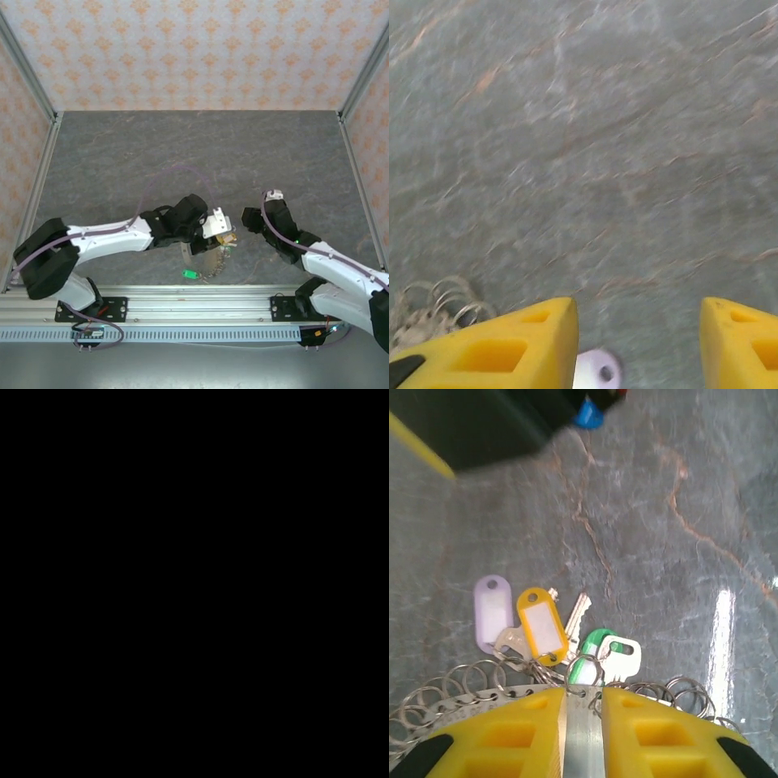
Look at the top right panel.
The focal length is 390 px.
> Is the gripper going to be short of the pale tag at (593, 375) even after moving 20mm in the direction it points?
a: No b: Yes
b
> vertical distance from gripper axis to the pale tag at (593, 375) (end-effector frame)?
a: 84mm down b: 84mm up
a
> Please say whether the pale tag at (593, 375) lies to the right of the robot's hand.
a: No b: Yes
a
